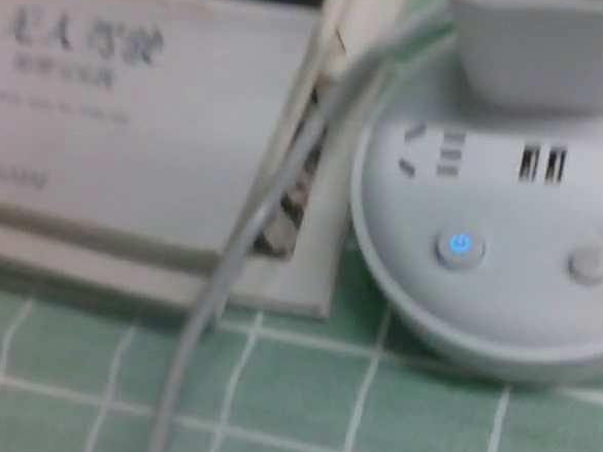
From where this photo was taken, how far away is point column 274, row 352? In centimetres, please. Point column 274, row 352 sits about 34.3 cm away.
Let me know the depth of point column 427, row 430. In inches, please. That's 12.4 in.
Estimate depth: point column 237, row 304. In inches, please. Close to 13.9 in.
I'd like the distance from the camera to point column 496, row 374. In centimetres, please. Approximately 30.9 cm.
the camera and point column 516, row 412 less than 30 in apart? yes
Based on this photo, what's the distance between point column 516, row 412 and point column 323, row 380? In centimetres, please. Approximately 6.9 cm.
